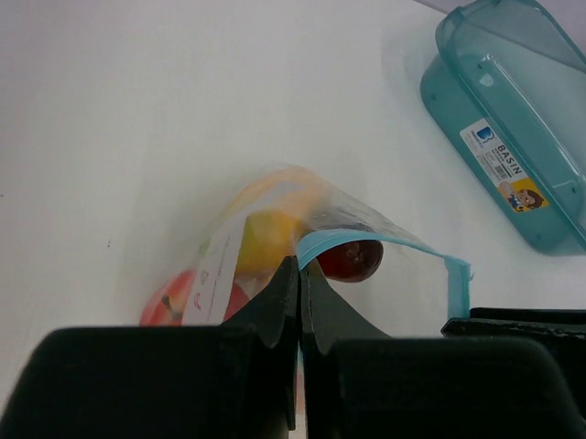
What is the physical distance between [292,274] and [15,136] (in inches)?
11.73

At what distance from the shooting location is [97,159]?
0.31 metres

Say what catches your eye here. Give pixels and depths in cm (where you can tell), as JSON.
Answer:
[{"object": "tomato", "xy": [169, 300], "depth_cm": 28.9}, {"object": "table", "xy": [137, 110], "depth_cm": 33.3}, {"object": "bag", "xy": [302, 197]}, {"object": "teal tub", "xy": [458, 110], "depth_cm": 42.2}, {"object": "mango", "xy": [265, 240]}]

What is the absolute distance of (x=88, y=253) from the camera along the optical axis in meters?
0.28

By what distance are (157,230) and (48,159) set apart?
104 millimetres

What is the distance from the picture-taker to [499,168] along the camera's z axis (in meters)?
0.42

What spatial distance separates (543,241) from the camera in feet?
1.45

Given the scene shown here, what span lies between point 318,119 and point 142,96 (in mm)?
183

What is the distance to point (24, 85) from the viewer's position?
0.30m

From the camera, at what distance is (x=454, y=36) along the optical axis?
0.41 m

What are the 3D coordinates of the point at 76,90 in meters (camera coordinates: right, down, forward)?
(-0.199, -0.117, 0.318)

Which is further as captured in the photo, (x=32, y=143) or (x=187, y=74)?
(x=187, y=74)

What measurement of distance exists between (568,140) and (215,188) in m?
0.55

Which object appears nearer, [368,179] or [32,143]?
[32,143]

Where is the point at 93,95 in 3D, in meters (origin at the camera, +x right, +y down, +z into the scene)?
(-0.186, -0.114, 0.322)

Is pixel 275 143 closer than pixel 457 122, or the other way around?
pixel 275 143

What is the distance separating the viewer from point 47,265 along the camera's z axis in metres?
0.27

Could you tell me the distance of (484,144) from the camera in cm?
41.8
